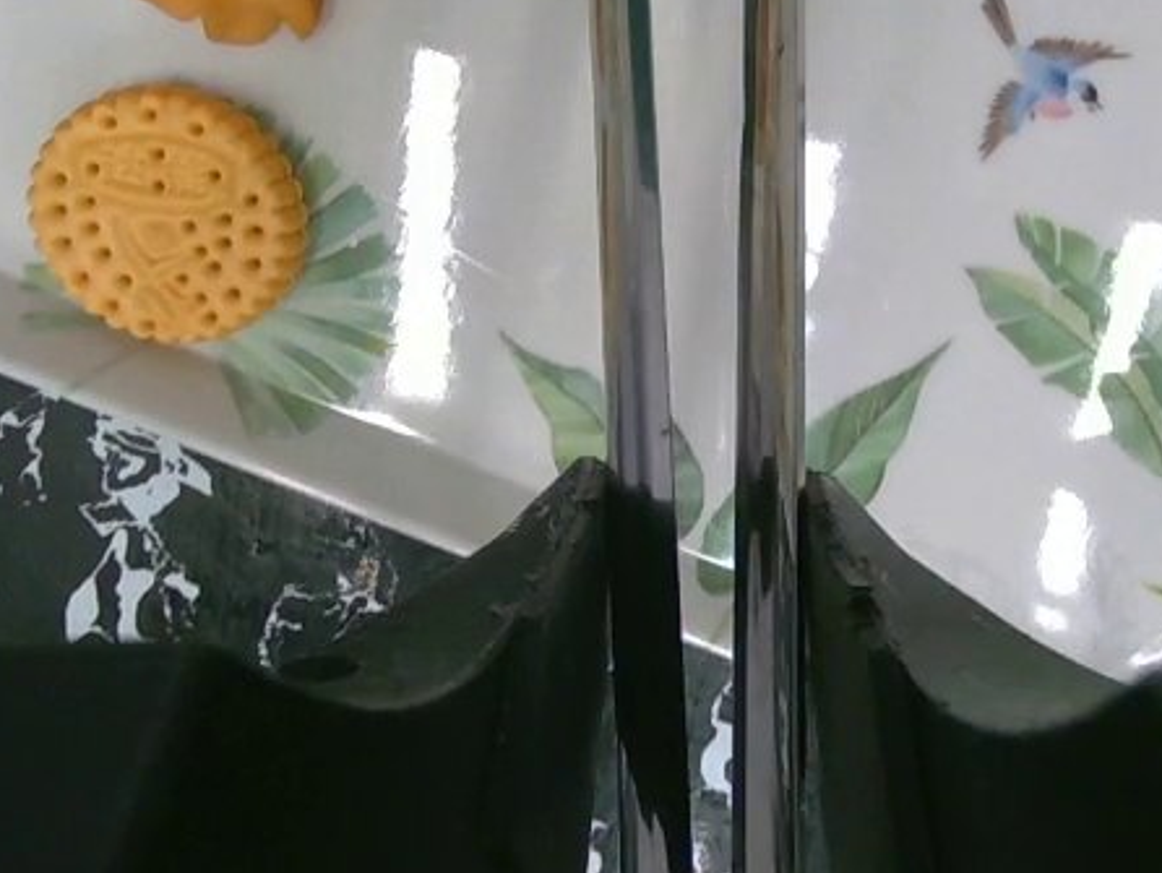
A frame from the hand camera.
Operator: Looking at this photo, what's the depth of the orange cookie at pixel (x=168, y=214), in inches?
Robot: The orange cookie at pixel (x=168, y=214) sits about 7 inches away.
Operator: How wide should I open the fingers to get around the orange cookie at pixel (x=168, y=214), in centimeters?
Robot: Approximately 5 centimeters.
